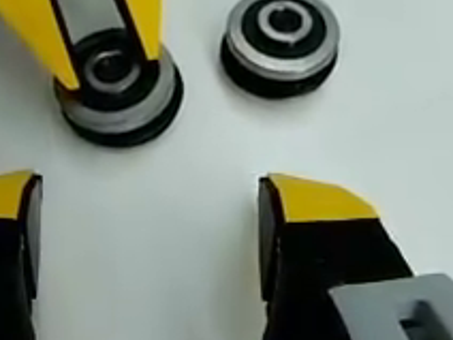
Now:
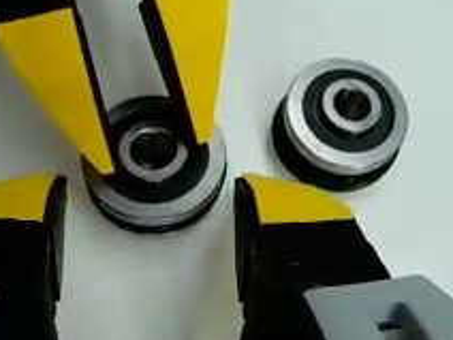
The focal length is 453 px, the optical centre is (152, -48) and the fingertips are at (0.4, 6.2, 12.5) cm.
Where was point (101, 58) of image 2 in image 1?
out of view
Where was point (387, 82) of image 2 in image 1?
[319, 2]
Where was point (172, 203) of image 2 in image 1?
[130, 111]
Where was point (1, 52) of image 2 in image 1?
out of view
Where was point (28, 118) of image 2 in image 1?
[6, 61]
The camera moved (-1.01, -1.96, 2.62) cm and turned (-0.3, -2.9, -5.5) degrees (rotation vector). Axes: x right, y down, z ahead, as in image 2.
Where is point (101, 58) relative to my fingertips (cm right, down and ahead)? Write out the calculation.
Same point in image 1: out of view, so can't triangulate
Depth by eye ≈ 17.2 cm
Right of the camera = (x − centre x) × depth / focal length = (101 − 152) × 17.2 / 453 = -1.9 cm
Down from the camera = (y − centre y) × depth / focal length = (58 − (-48)) × 17.2 / 453 = 4.0 cm
Offset = (right, down, depth) − fingertips = (-1.9, 4.0, 17.2) − (0.4, 6.2, 12.5) = (-2.3, -2.2, 4.7) cm
If I closed now, would that point be between the fingertips? no
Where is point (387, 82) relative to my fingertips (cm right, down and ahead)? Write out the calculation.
Same point in image 1: (319, 2)
Lens distortion: too large to triangulate
Depth by eye ≈ 13.2 cm
Right of the camera ≈ 7.9 cm
Down from the camera ≈ 4.3 cm
Offset = (right, down, depth) − fingertips = (7.9, 4.3, 13.2) − (0.4, 6.2, 12.5) = (7.5, -1.9, 0.7) cm
If I closed now, would that point be between the fingertips? no
